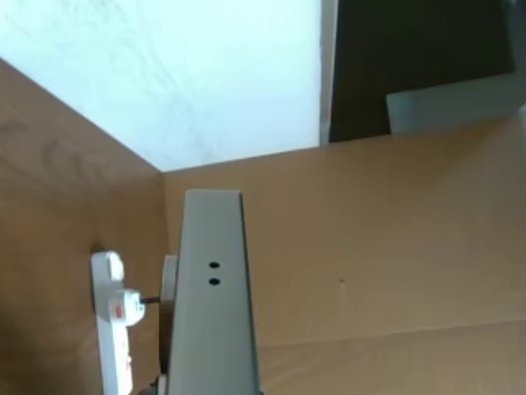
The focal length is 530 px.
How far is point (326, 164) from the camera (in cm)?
113.8
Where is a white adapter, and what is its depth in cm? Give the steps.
Location: (118, 302)
Edge pixels: (113, 252), (128, 394)
Size in the image = sqrt((128 - 113)^2 + (394 - 252)^2) = 143 px
True size ≈ 20.6 cm
Depth = focal length * true size / size in the image = 530 * 20.6 / 143 = 76.3 cm
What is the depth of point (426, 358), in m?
1.056
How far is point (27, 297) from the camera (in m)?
0.582
